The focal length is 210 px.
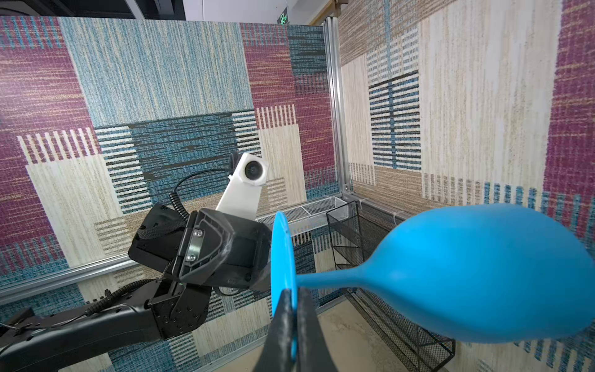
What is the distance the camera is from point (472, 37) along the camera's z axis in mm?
353

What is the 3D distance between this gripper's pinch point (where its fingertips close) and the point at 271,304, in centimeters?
78.3

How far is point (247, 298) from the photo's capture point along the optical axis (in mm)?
740

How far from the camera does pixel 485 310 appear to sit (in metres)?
0.105

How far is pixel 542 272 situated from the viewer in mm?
106

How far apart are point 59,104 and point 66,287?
42.1cm

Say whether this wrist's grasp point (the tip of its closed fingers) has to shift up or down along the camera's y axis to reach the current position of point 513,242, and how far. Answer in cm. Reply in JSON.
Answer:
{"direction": "up", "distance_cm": 2.0}

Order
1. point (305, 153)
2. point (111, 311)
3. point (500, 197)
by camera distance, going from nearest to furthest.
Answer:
point (111, 311) < point (500, 197) < point (305, 153)

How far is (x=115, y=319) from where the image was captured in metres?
0.265

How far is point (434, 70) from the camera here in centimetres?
42.2

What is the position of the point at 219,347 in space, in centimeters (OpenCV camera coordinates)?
(-26.2, 53.2, 73.2)

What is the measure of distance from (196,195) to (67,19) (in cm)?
44.3

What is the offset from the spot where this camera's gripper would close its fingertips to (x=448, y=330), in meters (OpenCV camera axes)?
(0.084, 0.024, 0.019)

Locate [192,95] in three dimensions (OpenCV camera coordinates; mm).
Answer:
(-274, -225, 565)

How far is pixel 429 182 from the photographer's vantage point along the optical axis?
0.493 m

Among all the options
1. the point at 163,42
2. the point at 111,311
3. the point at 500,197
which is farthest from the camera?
the point at 163,42

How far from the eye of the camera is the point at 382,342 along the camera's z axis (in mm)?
650

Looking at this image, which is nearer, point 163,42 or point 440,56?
point 440,56

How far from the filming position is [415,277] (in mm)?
121

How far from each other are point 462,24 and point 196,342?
3.375 feet

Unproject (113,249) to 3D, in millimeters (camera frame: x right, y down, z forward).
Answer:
(-481, 162, 556)

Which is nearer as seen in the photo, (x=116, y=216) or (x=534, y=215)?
(x=534, y=215)

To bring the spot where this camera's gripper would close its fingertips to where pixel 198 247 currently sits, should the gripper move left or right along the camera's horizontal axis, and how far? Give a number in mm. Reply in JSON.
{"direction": "left", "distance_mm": 96}

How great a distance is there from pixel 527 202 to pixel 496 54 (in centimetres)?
23.2

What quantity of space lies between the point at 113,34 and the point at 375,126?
68.3 centimetres

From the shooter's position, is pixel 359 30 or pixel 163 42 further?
pixel 359 30

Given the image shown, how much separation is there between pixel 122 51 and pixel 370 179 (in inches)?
28.79
